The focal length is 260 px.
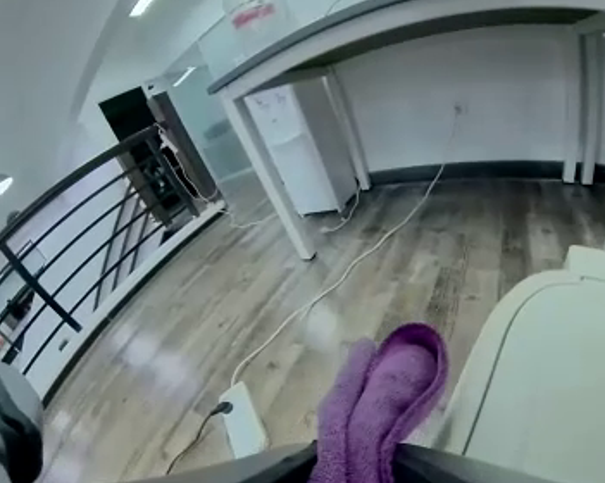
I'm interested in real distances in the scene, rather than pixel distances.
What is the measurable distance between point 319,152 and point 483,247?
2.922 feet

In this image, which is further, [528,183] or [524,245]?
[528,183]

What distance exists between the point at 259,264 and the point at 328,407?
1.239 meters

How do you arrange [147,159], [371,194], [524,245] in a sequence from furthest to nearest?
[147,159], [371,194], [524,245]

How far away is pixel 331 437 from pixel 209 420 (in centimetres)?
75.4

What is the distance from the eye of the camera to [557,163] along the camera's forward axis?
91.9 cm

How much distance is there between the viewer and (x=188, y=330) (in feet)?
3.581

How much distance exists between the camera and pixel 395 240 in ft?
3.271

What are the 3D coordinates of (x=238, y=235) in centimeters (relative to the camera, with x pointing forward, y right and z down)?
(183.7, -43.4, -4.8)

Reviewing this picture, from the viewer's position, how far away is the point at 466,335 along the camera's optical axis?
51.7 centimetres

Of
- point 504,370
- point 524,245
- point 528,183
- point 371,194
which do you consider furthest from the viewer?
point 371,194

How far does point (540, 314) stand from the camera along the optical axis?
0.399ft

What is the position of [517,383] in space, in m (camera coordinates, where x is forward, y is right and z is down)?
(0.094, 0.114, 0.070)

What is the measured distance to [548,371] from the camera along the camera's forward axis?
9.0 cm

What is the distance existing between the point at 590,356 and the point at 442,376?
0.103 metres

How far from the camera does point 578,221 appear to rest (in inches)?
26.32

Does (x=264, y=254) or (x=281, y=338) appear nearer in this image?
(x=281, y=338)

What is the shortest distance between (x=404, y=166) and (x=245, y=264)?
40.11 inches

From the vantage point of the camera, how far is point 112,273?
2927 mm

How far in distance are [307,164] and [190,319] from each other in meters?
0.948

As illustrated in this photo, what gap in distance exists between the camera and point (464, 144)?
1.179 metres

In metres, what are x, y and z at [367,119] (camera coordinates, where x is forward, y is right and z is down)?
(1.410, 0.332, -0.676)

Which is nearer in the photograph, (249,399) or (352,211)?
(249,399)
